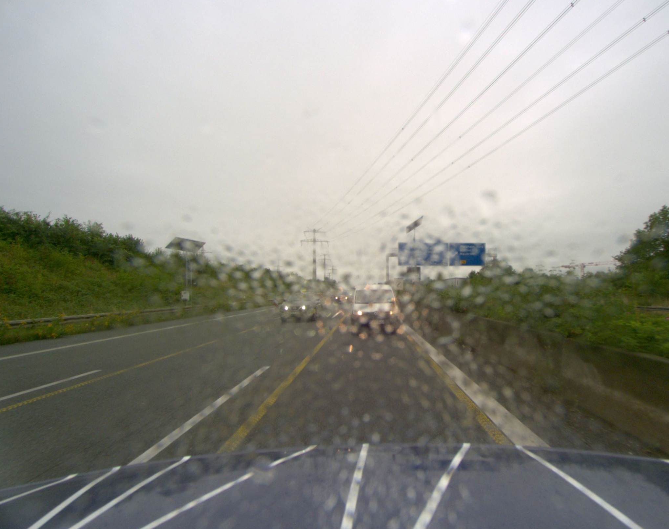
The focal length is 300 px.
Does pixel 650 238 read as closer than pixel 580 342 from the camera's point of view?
No

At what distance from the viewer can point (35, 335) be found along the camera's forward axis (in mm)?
12329

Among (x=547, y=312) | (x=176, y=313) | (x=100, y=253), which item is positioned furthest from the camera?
(x=100, y=253)

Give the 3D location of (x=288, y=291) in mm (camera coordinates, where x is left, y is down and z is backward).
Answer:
(9287, 5873, -64232)

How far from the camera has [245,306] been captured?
103ft

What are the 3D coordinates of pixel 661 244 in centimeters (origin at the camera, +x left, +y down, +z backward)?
(-3735, -240, -3045)

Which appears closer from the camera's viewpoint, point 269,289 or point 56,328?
point 56,328

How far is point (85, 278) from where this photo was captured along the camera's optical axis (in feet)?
76.0

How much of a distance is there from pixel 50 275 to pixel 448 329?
24604mm

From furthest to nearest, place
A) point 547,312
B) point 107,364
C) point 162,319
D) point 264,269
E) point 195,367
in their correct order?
point 264,269, point 162,319, point 107,364, point 195,367, point 547,312

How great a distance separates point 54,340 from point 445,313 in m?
14.7

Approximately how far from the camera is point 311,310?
15.5m

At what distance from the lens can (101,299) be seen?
68.8 ft

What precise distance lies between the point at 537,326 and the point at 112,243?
32.4 m

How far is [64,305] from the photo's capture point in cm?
1866

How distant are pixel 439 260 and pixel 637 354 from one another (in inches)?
2093

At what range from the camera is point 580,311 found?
168 inches

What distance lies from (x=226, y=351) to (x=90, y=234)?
26.7 meters

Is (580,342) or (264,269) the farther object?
(264,269)

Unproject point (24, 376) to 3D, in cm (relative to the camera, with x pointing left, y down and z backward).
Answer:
(668, 248, -707)

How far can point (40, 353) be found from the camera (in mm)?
10029

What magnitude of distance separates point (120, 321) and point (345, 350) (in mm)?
12789

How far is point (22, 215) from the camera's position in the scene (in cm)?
2260
